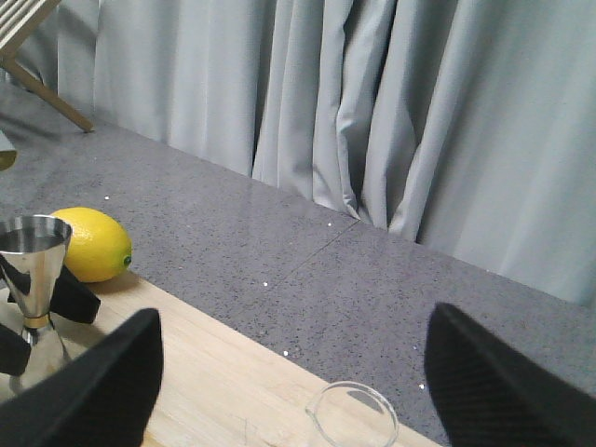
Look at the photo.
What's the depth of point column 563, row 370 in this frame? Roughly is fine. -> Point column 563, row 370 sits about 44 centimeters away.
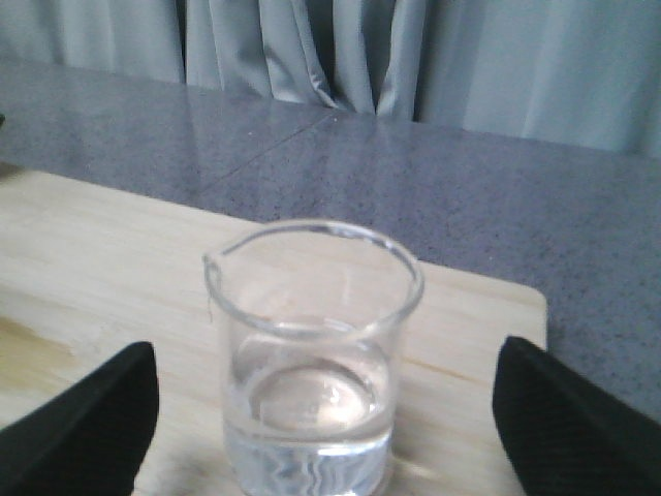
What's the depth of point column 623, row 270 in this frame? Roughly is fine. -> Point column 623, row 270 sits about 28 centimeters away.
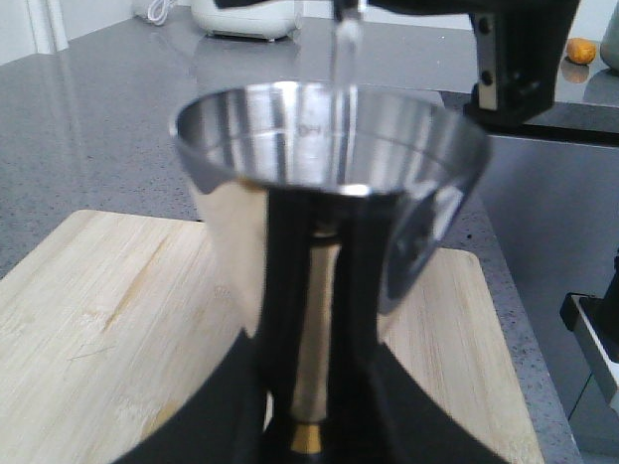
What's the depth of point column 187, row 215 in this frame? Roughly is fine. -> Point column 187, row 215 sits about 39 centimeters away.
